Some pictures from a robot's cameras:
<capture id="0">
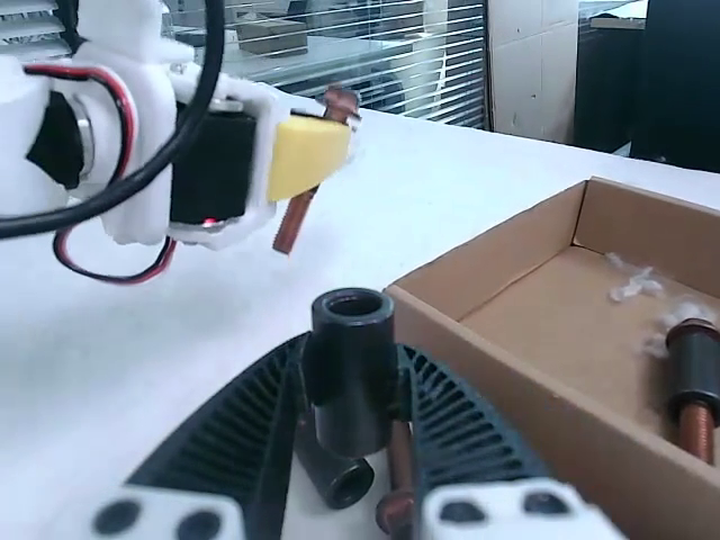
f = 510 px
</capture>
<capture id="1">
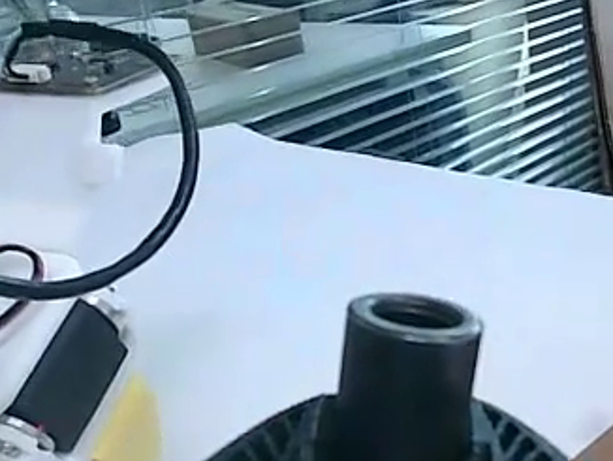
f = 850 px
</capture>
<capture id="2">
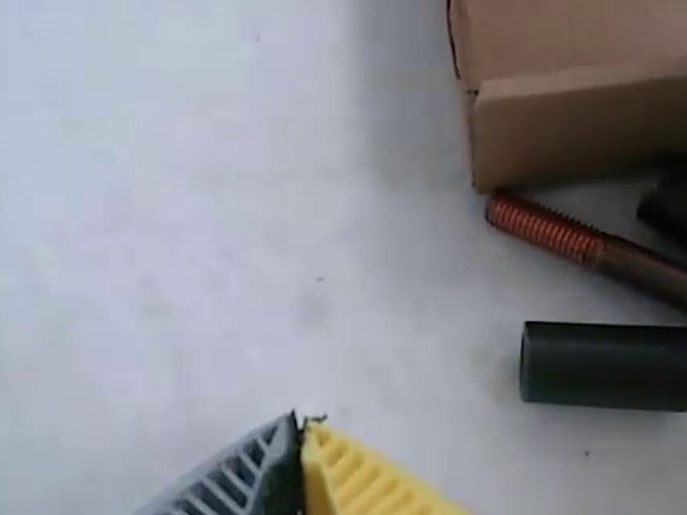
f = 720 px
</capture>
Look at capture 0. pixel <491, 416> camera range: 9 cm
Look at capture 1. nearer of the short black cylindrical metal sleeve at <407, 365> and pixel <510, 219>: the short black cylindrical metal sleeve at <407, 365>
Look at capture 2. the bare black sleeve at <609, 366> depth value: 15 cm
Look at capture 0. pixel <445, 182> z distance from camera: 39 cm
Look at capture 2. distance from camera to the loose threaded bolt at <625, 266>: 17 cm
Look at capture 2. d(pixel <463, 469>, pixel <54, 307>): 12 cm
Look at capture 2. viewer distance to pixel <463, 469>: 16 cm
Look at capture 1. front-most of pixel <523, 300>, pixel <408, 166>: pixel <523, 300>
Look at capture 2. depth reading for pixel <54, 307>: 20 cm
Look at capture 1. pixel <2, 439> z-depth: 21 cm
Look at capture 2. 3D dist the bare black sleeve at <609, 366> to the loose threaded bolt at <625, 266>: 3 cm
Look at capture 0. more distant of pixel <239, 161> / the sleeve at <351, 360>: pixel <239, 161>
